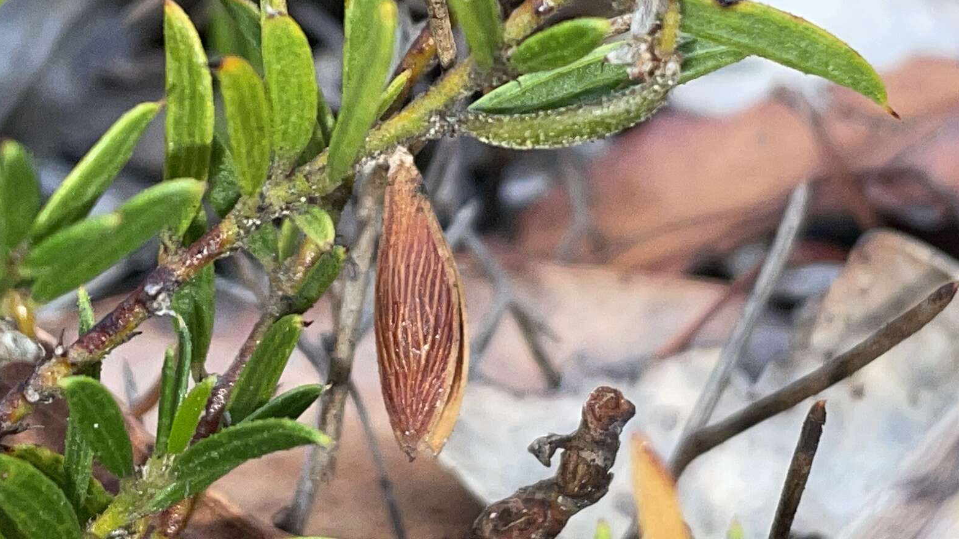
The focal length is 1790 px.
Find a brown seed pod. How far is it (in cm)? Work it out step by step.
Location: (418, 318)
Edges: (403, 150), (431, 451)
Size in pixels = √((431 - 403)² + (451 - 150)²) = 302 px
Real size ≈ 1.3 cm
Depth = focal length · real size / size in pixels = 1790 · 1.3 / 302 = 7.7 cm
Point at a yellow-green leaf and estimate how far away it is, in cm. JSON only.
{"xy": [779, 40], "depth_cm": 7.0}
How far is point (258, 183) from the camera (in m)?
0.074
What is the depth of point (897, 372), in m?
0.126
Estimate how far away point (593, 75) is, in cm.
7.7
